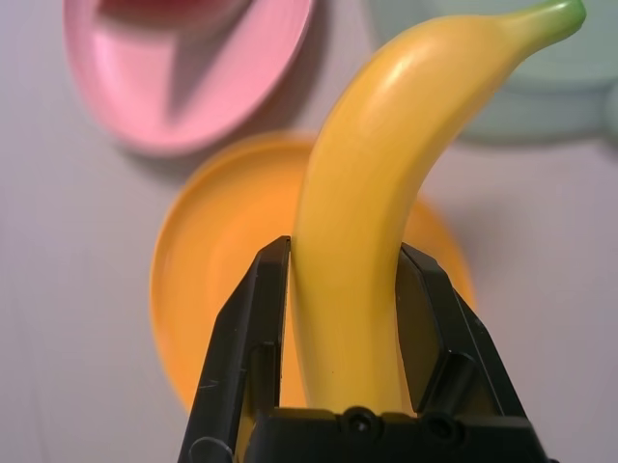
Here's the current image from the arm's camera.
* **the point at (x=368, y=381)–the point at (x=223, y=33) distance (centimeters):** 21.5
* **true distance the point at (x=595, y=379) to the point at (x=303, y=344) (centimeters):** 14.2
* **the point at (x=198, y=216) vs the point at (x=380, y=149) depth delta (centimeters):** 13.5
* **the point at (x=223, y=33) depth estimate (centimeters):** 23.0
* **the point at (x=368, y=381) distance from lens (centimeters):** 11.5
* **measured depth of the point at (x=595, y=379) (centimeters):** 17.0
